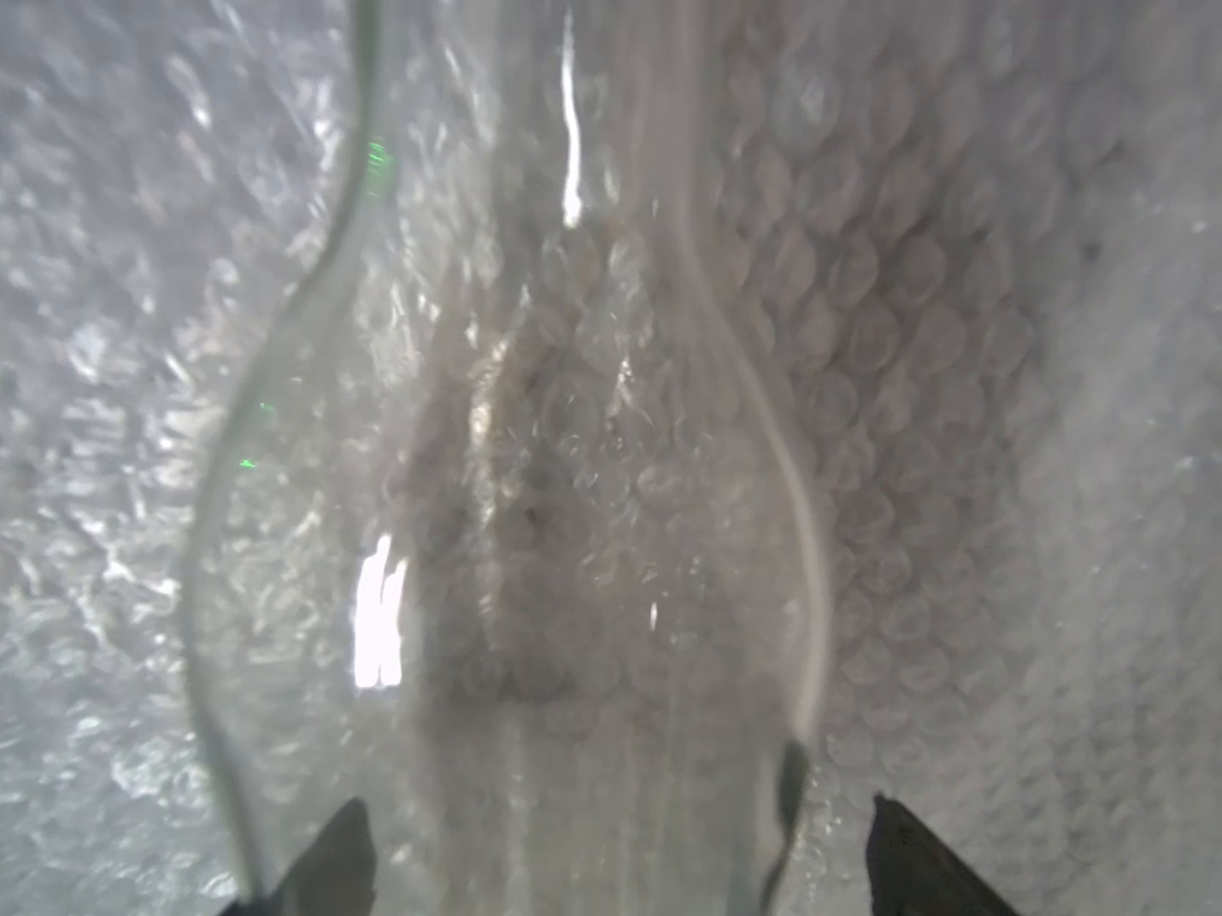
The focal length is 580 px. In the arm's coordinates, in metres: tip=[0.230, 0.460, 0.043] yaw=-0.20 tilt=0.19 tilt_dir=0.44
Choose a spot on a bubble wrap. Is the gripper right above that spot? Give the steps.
Bubble wrap: pixel (1083, 226)
Going straight down, the gripper lands at: (603, 735)
Error right in the picture ≈ 0.077 m
Error up in the picture ≈ 0.089 m
Picture right, in the arm's axes = (cos(yaw), sin(yaw)) = (cos(-0.20), sin(-0.20)) = (0.980, -0.199)
Picture up, in the arm's axes = (-sin(yaw), cos(yaw)) = (0.199, 0.980)
Move = error right × picture right + error up × picture up = 0.077 × (0.980, -0.199) + 0.089 × (0.199, 0.980) = (0.093, 0.072) m
Target = tip + move = (0.230, 0.460) + (0.093, 0.072) = (0.323, 0.532) m
Distance to move = √(0.093² + 0.072²) = 0.118 m
Lined up (within 0.02 m)? 0.118 ≥ 0.02, so no
